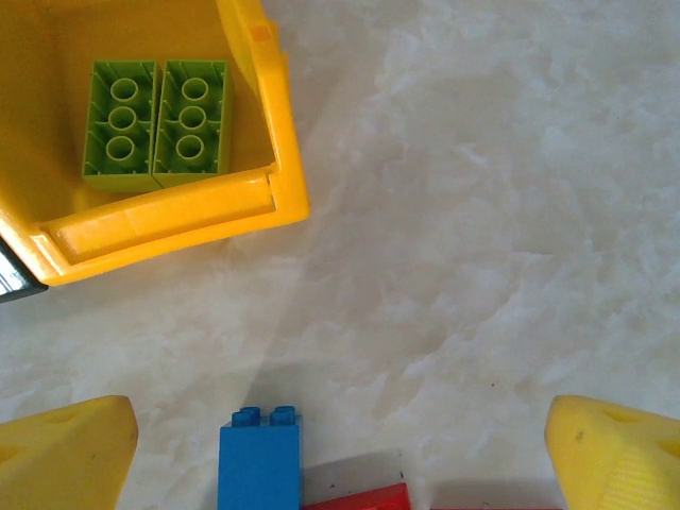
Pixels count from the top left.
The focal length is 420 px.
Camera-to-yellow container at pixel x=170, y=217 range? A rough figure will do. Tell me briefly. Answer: That's 18 centimetres.
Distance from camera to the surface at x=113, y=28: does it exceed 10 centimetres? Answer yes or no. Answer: yes
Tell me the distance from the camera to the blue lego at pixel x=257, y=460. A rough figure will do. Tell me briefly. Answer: About 16 centimetres.
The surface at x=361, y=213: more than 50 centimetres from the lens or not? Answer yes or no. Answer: no
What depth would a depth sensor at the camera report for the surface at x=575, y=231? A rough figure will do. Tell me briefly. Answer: It's about 22 centimetres away.
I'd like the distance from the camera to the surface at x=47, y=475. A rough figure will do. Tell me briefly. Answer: Depth: 7 centimetres.
